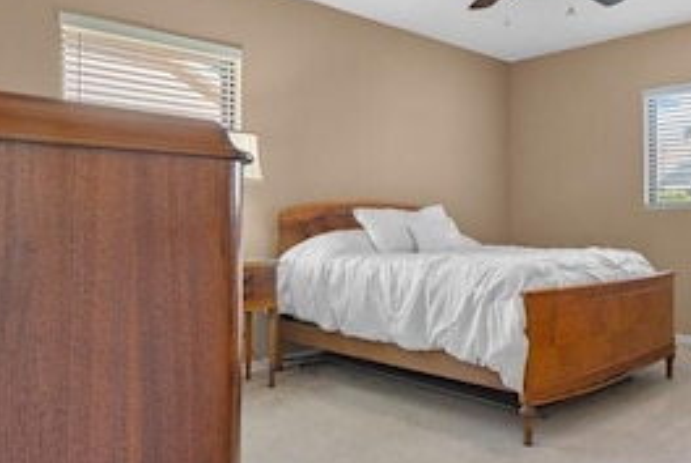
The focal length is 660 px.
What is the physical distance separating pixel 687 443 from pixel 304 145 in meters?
3.20

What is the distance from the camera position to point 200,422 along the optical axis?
34.2 inches

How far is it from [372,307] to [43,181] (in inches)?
112

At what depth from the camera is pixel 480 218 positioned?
19.3 feet

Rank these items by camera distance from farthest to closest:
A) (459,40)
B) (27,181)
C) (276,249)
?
(459,40) > (276,249) > (27,181)

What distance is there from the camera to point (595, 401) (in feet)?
10.5

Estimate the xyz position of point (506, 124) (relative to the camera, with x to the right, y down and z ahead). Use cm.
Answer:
(154, -101, 605)

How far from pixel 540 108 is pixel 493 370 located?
11.7 ft

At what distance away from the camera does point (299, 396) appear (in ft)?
12.3

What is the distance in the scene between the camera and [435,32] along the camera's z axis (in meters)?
5.35

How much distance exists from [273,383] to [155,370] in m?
3.33

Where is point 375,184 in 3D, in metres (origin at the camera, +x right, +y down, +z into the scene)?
(0.28, -0.36, 5.17)

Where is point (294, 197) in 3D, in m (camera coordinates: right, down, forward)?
(-0.28, -0.23, 4.76)

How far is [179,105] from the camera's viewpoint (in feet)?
14.1

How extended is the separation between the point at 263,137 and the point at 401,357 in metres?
1.87

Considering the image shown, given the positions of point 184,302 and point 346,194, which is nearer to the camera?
point 184,302

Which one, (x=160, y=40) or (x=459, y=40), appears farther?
(x=459, y=40)

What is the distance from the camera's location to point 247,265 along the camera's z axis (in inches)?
161

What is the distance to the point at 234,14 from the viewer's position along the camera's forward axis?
4.48 m

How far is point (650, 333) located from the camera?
332 centimetres

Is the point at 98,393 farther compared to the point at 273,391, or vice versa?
the point at 273,391

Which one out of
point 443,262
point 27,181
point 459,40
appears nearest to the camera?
point 27,181

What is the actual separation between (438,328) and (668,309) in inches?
56.5
